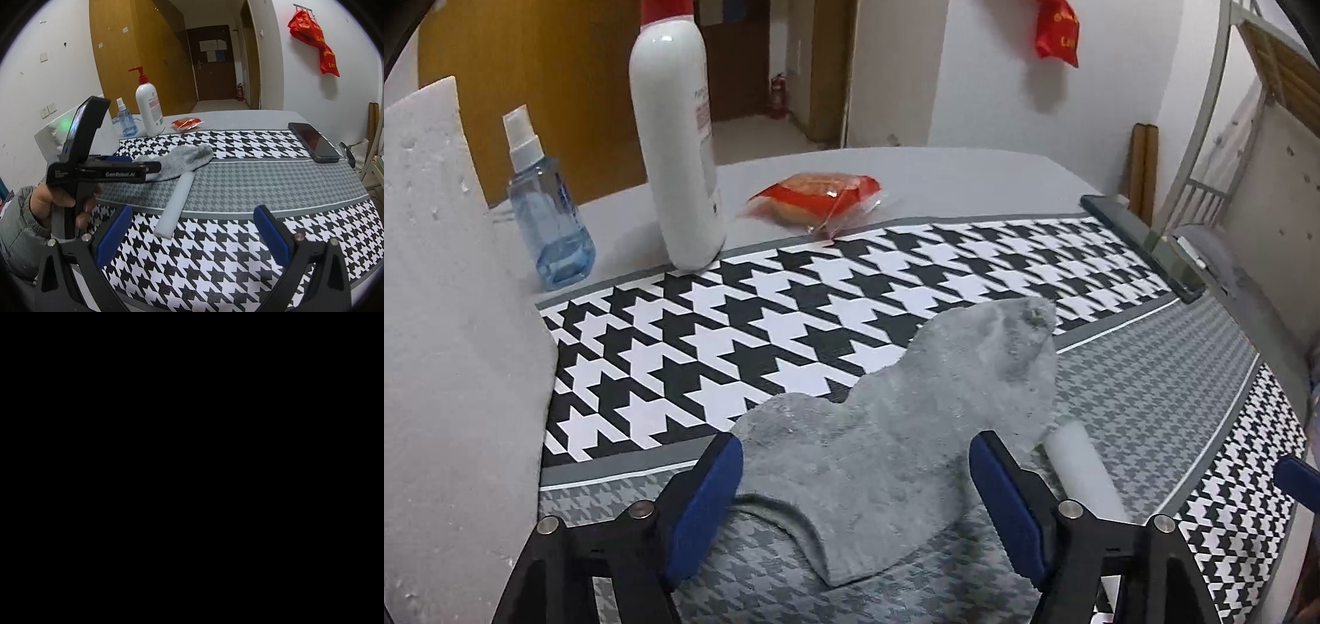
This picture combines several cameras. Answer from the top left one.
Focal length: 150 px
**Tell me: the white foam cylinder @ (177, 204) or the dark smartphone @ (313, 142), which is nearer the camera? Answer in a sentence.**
Of the white foam cylinder @ (177, 204) and the dark smartphone @ (313, 142), the shallower in depth is the white foam cylinder.

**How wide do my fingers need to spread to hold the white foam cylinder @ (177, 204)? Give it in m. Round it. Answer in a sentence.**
The span of the white foam cylinder @ (177, 204) from edge to edge is 0.02 m.

